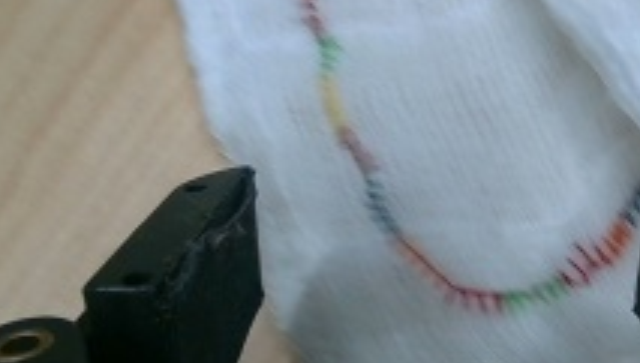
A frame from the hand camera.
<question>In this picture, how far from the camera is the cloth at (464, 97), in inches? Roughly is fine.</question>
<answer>4in</answer>
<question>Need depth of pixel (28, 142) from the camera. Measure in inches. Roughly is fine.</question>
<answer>6in</answer>
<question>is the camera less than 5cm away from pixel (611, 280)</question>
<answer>no</answer>
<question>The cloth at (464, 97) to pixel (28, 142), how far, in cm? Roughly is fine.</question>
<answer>9cm</answer>
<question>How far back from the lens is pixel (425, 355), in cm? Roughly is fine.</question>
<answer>9cm</answer>
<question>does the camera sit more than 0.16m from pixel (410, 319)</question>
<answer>no</answer>
